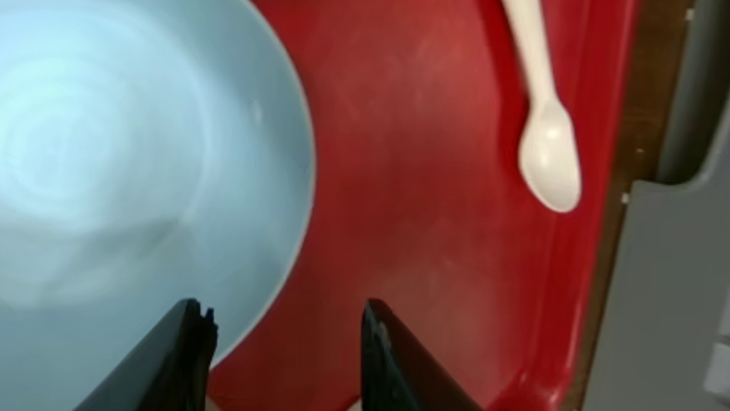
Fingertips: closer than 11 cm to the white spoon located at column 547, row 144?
no
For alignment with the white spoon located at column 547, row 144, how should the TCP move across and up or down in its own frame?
right: 11.5 cm; down: 3.6 cm
